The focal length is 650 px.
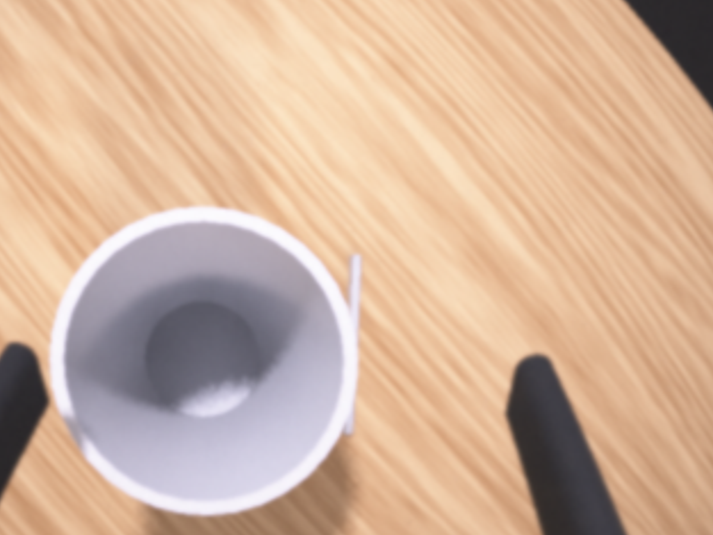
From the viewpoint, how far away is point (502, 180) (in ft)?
0.96

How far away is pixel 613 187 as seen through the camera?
0.31m

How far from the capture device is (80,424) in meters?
0.14

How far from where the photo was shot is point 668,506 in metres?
0.29

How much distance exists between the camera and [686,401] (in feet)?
0.99

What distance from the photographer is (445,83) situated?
0.29m

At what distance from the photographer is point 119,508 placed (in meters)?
0.23

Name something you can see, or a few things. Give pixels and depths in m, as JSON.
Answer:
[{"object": "cup", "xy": [203, 363], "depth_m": 0.245}]
